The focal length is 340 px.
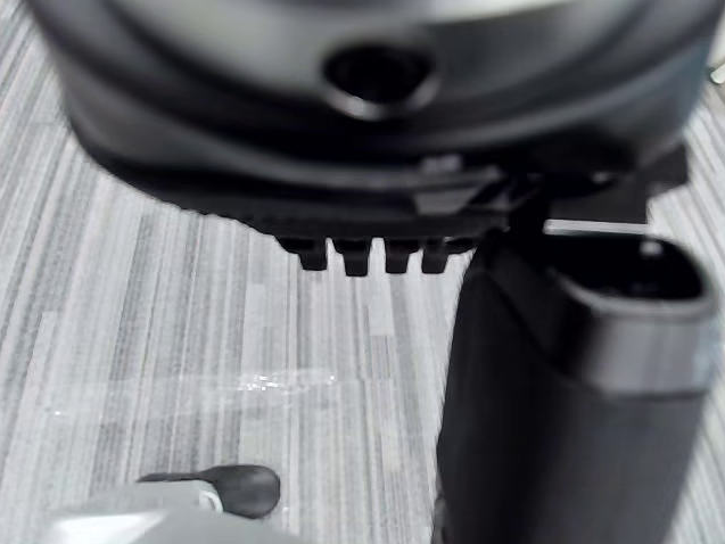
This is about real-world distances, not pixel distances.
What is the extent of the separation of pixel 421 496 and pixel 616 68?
0.644m

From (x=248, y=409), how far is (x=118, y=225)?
0.399m

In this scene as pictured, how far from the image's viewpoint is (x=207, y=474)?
1.588 feet

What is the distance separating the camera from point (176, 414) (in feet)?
1.737

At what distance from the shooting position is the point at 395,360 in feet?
2.036

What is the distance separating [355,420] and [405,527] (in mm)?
183

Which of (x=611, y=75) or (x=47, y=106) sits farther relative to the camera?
(x=47, y=106)

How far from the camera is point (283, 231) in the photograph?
0.259 feet

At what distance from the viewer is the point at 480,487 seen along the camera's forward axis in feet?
0.195

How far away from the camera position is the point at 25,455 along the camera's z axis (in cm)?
47.8

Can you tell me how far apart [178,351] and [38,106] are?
0.577m

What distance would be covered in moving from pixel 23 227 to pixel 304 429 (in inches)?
23.01

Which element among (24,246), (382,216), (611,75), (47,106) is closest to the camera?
(611,75)

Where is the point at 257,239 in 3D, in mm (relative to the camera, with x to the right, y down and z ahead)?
(-198, -59, 659)

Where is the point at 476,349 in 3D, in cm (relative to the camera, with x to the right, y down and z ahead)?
(2.2, 1.5, 6.4)

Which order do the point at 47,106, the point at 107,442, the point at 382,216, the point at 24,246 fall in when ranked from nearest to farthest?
the point at 382,216 → the point at 107,442 → the point at 24,246 → the point at 47,106

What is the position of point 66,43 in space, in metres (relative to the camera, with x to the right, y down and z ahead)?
(-0.039, -0.030, 0.047)

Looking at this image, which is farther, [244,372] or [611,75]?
[244,372]

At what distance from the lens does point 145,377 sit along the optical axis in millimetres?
542

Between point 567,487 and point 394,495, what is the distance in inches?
23.48

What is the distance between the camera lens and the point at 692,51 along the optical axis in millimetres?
48

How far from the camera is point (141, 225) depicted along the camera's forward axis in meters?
0.635

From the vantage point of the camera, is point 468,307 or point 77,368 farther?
point 77,368
